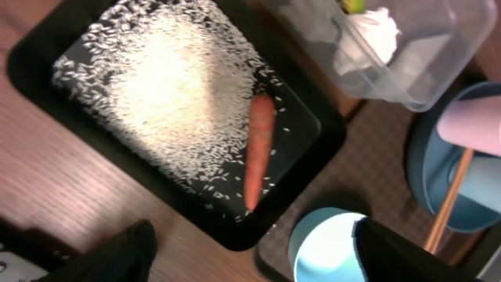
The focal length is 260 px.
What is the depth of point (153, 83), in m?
0.25
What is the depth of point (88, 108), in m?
0.24
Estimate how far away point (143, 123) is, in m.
0.26
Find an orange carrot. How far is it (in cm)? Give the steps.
Pixel: (258, 149)
Opposite edges: (256, 205), (263, 93)
Span in the image = sqrt((263 - 256)**2 + (205 - 93)**2) = 112 px
Physical span ~ 12.7 cm
Distance = focal length * physical span / span in the image = 260 * 12.7 / 112 = 29.5 cm
